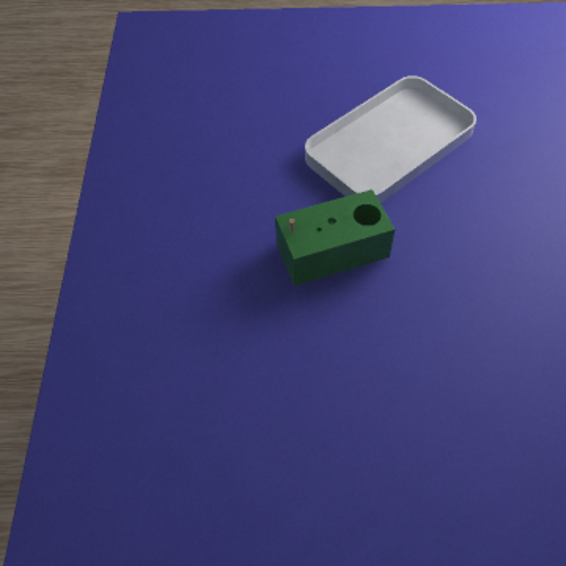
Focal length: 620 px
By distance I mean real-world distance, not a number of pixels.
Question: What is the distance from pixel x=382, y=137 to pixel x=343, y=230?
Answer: Around 20.5 cm.

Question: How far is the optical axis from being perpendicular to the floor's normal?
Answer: Around 57°.

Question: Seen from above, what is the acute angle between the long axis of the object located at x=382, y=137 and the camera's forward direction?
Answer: Around 51°.

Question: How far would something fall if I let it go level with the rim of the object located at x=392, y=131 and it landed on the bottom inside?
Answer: Around 1.8 cm.

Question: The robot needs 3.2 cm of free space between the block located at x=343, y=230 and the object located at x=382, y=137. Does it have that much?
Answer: No.

